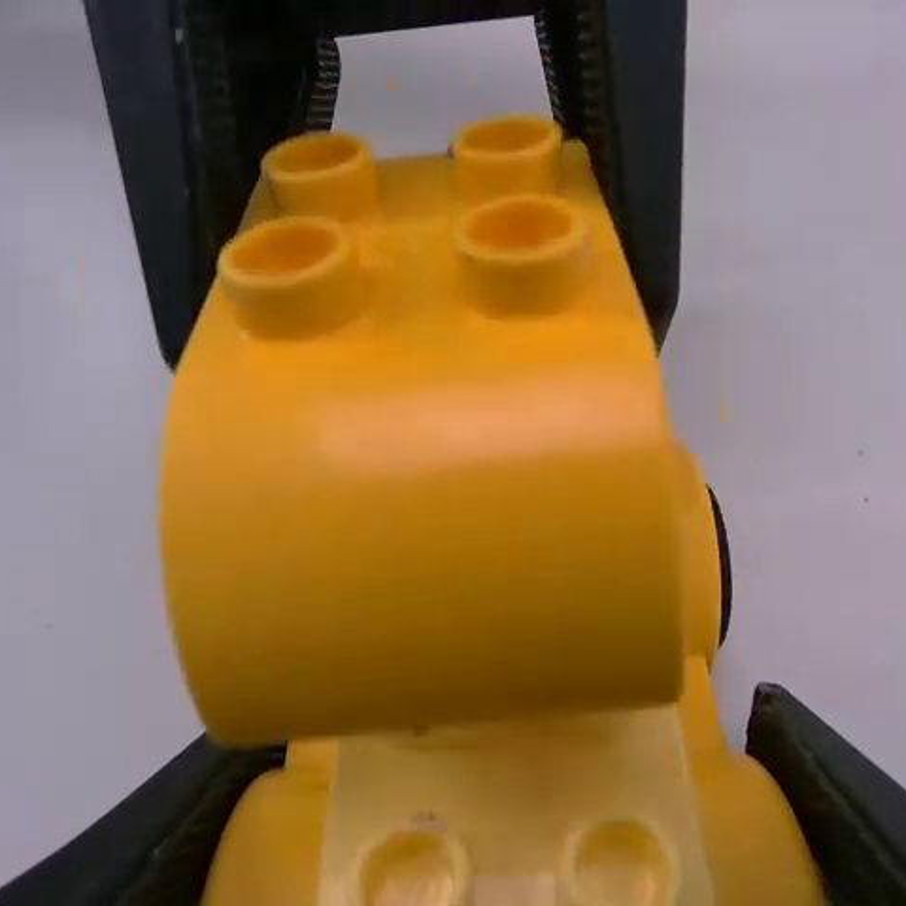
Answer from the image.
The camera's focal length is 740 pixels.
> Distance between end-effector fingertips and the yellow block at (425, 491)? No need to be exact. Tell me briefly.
The gap between the jaw tips and the yellow block at (425, 491) is about 6 centimetres.
